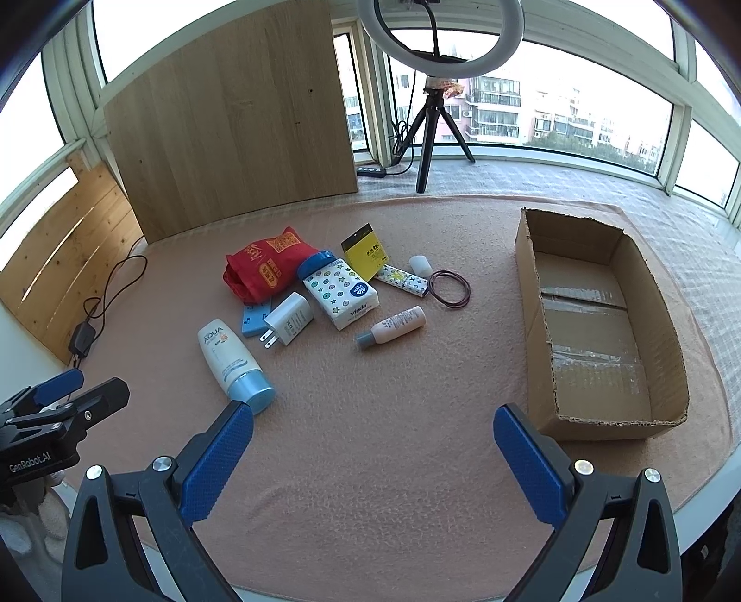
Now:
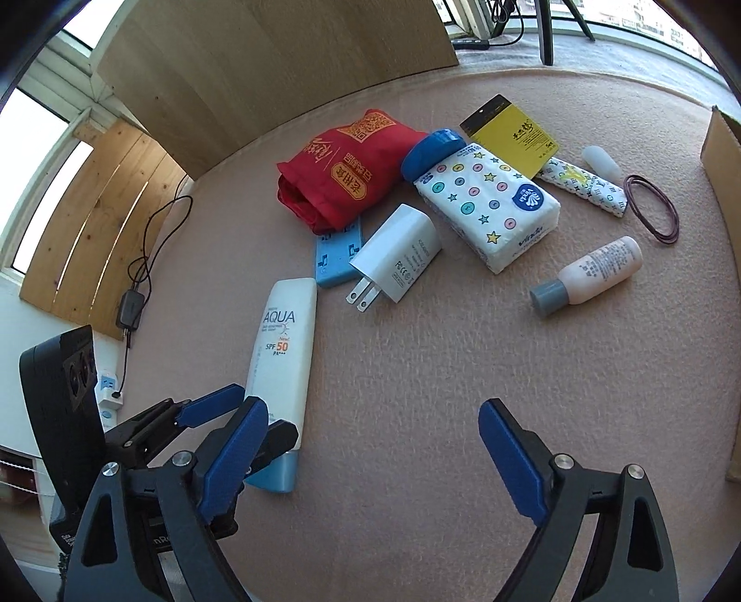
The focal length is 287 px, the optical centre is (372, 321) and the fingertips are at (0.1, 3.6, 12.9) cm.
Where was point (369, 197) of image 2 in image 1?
[278, 286]
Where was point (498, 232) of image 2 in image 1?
[338, 307]
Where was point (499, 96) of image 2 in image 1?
[367, 225]
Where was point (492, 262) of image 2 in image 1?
[336, 324]
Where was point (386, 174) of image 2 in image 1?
[289, 274]
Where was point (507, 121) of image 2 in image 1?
[366, 243]
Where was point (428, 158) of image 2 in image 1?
[312, 267]
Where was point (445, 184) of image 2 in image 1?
[318, 282]
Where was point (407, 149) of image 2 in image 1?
[302, 260]
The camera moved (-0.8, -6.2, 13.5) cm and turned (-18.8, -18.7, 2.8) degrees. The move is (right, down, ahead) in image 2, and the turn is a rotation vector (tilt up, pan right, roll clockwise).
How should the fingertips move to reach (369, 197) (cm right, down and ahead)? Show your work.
Match in image 1: (278, 286)
Lens distortion: small
With the camera's turn undone = (278, 286) rotated by (18.8, 18.7, -2.8) degrees = (367, 189)
Disparity in y = 189 − 197 = -8 px, too small to triangulate
Depth by eye ≈ 18.2 cm
Right of the camera ≈ -0.2 cm
Down from the camera ≈ -8.5 cm
From the fingertips = (right, down, depth) − fingertips = (-0.2, -8.5, 18.2) − (0.1, 3.6, 12.9) = (-0.3, -12.1, 5.3) cm
Between the fingers? no
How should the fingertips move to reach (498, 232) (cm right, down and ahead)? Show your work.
Match in image 1: (338, 307)
Lens distortion: too large to triangulate
Depth by eye ≈ 12.8 cm
Right of the camera ≈ 6.3 cm
Down from the camera ≈ -4.5 cm
From the fingertips = (right, down, depth) − fingertips = (6.3, -4.5, 12.8) − (0.1, 3.6, 12.9) = (6.2, -8.1, -0.1) cm
Between the fingers? no
